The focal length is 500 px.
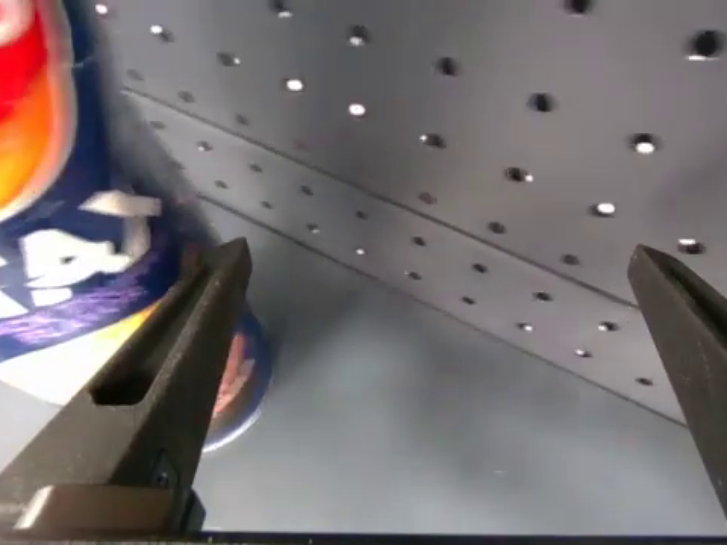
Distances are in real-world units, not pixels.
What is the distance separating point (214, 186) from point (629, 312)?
17.9cm

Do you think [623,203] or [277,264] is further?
[277,264]

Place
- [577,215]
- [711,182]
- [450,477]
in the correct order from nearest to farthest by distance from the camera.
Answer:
[711,182] → [577,215] → [450,477]

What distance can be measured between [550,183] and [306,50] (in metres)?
0.077

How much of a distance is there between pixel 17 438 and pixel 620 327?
8.64 inches

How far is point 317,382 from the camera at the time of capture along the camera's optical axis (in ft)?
0.671

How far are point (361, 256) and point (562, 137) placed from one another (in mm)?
109

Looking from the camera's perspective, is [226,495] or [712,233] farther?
[226,495]

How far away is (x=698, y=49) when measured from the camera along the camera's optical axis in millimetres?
87

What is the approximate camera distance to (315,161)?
0.177 meters

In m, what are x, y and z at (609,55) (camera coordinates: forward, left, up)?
(0.096, -0.050, 0.044)

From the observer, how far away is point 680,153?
0.338 ft

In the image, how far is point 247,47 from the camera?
0.500 feet

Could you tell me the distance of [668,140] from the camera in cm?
10.2

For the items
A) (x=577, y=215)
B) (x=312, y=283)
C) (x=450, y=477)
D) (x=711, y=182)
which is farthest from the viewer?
(x=312, y=283)

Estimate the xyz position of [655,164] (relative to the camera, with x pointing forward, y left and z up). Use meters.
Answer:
(0.108, -0.067, 0.025)

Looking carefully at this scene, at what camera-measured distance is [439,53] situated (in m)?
0.118

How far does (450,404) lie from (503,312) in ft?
0.141

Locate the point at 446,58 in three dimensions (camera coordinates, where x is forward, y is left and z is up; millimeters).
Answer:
(118, -20, 51)

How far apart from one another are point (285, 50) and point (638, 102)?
3.76 inches

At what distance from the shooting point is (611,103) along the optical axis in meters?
0.104

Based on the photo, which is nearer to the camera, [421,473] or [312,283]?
[421,473]

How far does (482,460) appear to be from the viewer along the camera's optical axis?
0.186 meters
